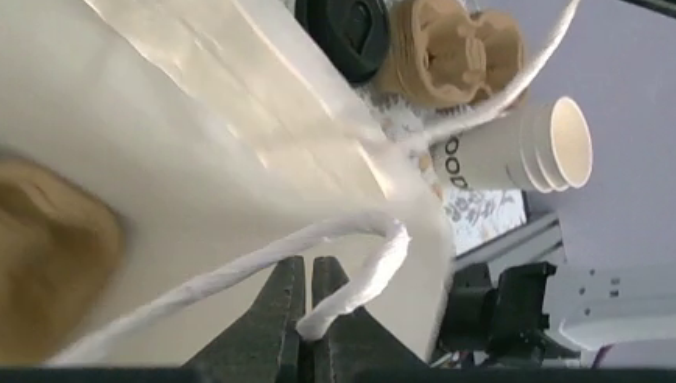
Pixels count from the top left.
The point at (606, 164) is at a depth of 87.7cm.
For the point at (362, 14) versus the point at (106, 259), the deeper object is the point at (362, 14).
Looking through the camera, the point at (270, 326) is about 9.8cm away.
As far as I can tell, the point at (633, 246) is 87.9cm from the camera.
The distance from the point at (36, 304) to the point at (270, 326) is 28.9cm.
The camera is separated from the point at (36, 304) by 34.4cm.
From where the picture was taken, the point at (527, 268) is about 61.5cm away.
Between the point at (362, 14) and the point at (527, 268), the distance is 28.7cm.
